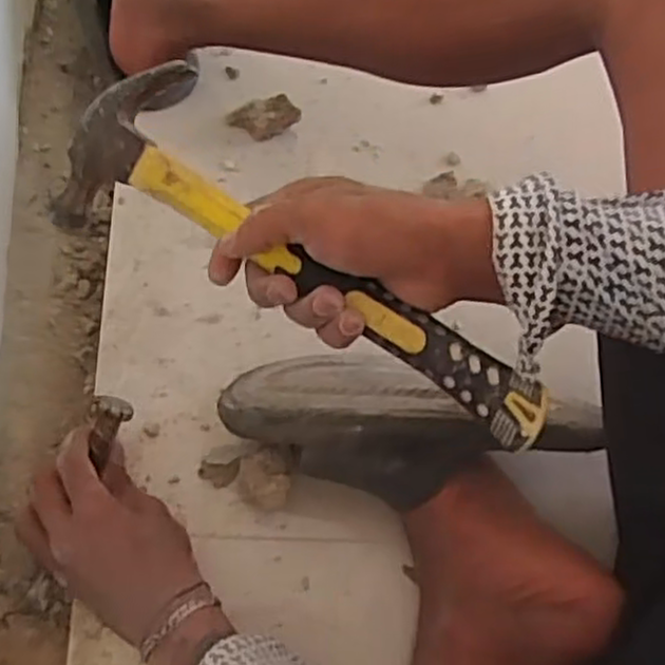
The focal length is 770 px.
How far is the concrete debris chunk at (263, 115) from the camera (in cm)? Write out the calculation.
Opposite edges: (229, 126), (291, 101)
Physical size across the view: about 5.9 cm
Apparent size = sqrt((291 - 229)^2 + (126 - 101)^2) = 67 px
Depth = focal length * physical size / apparent size = 770 * 5.9 / 67 = 67.8 cm
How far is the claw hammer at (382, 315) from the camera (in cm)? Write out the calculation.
Opposite edges: (68, 156), (548, 401)
Physical size across the view: about 31.4 cm
Apparent size = sqrt((548 - 68)^2 + (401 - 156)^2) = 539 px
Depth = focal length * physical size / apparent size = 770 * 31.4 / 539 = 44.9 cm
